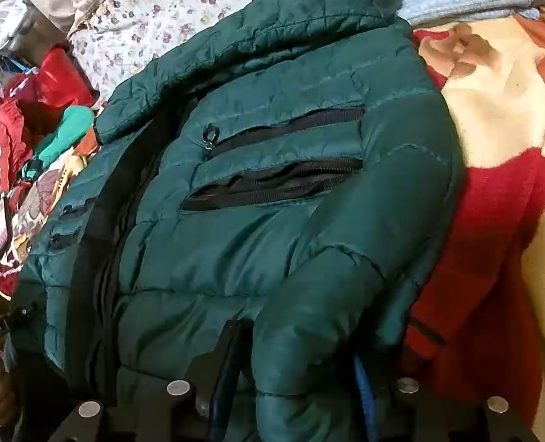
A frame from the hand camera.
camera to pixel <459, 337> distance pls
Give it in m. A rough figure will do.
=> ~0.09 m.
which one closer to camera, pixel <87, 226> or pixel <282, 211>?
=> Pixel <282, 211>.
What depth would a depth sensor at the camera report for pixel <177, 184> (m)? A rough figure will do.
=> ~0.20 m.
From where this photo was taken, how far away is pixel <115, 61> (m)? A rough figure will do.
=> ~0.68 m.
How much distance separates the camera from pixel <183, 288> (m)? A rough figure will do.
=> ~0.15 m.
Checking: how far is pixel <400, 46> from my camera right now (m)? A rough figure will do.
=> ~0.17 m.
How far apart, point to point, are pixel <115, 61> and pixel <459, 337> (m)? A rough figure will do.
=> ~0.91 m.
